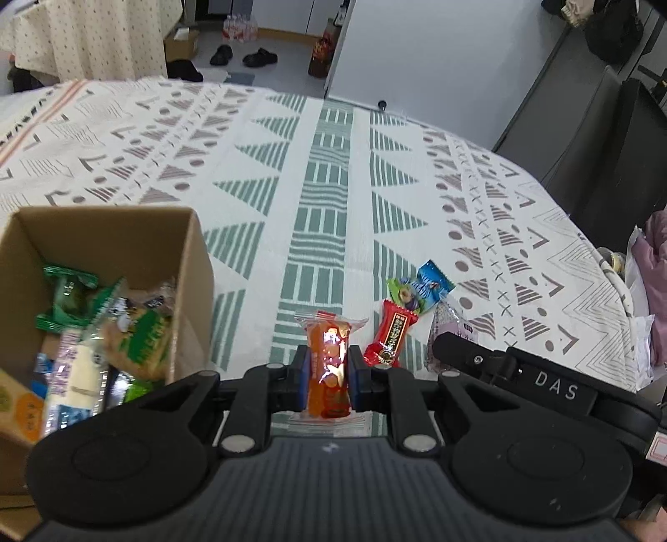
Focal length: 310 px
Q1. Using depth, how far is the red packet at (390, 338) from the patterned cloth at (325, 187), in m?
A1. Approximately 0.199 m

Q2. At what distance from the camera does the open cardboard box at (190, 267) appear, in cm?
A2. Approximately 15.5 cm

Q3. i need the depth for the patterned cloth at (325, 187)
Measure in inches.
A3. Approximately 14.1 in

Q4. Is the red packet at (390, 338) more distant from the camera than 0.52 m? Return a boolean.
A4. False

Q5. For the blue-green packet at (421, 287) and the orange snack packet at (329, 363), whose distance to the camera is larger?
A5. The blue-green packet

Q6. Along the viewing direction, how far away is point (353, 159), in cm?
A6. Approximately 40.2 cm

